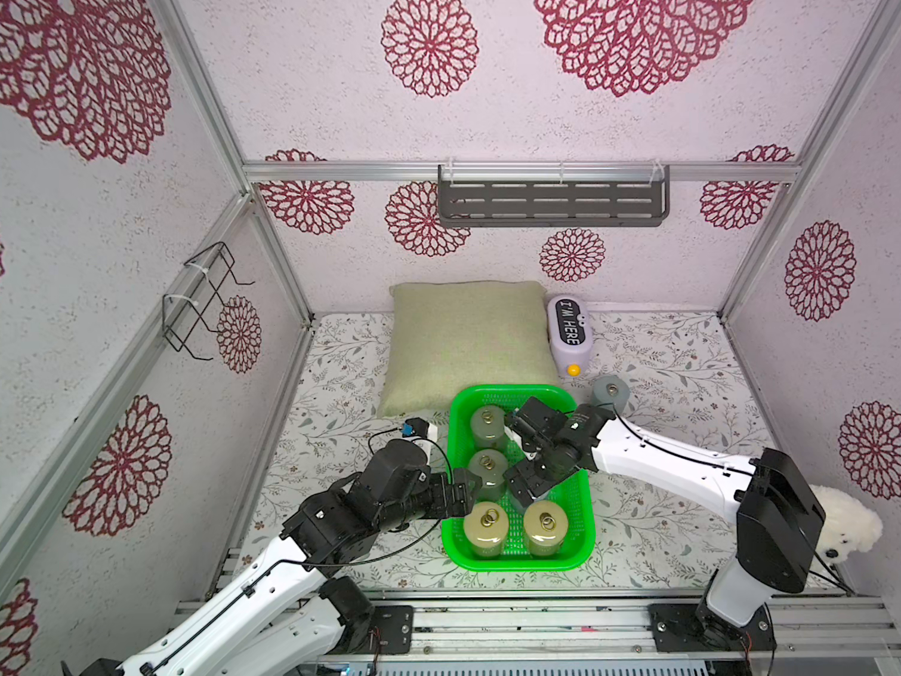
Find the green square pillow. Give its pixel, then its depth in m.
(488, 334), 1.019 m
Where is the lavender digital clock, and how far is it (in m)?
(570, 320), 1.081 m
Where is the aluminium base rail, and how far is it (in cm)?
(523, 622), 76.9 cm
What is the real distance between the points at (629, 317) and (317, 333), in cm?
86.5
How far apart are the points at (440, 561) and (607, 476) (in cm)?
37.9
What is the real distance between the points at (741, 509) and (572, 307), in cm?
73.2
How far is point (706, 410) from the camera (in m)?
1.04
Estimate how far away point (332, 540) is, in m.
0.49
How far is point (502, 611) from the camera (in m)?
0.79
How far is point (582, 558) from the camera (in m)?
0.75
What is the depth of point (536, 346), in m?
1.02
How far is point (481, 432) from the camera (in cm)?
92.3
